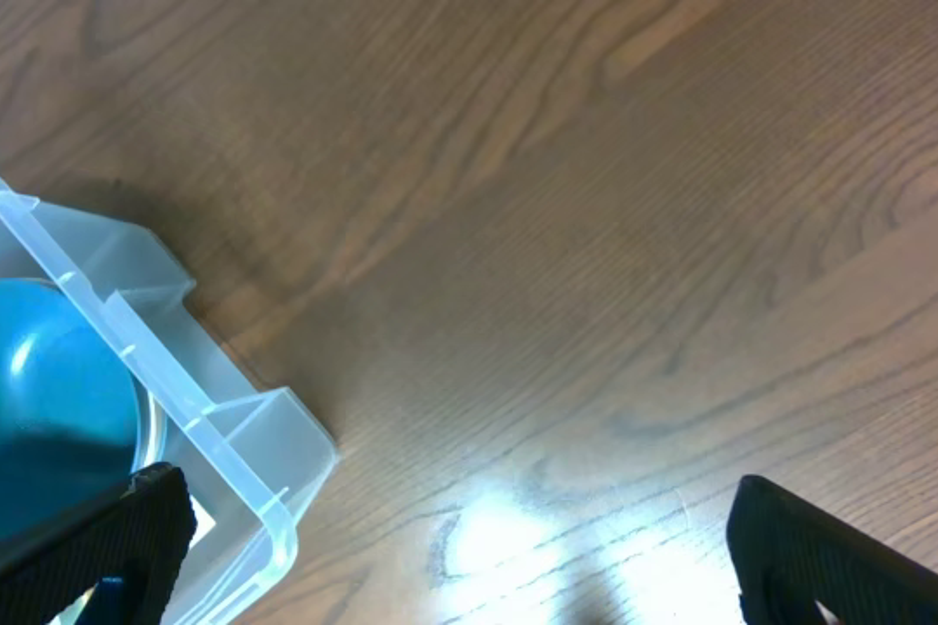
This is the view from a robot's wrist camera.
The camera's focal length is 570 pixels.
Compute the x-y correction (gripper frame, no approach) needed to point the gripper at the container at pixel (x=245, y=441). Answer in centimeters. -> left 11.6 cm, down 12.6 cm
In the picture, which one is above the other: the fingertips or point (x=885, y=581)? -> the fingertips
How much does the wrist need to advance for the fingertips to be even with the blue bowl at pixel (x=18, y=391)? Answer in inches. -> roughly 10.6 in
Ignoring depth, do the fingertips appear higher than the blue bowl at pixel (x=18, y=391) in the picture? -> no
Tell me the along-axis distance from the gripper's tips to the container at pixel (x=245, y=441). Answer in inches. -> roughly 7.2 in
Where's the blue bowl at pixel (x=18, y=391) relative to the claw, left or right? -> left
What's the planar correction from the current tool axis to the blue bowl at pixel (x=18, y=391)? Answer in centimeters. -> left 31.6 cm, down 15.1 cm
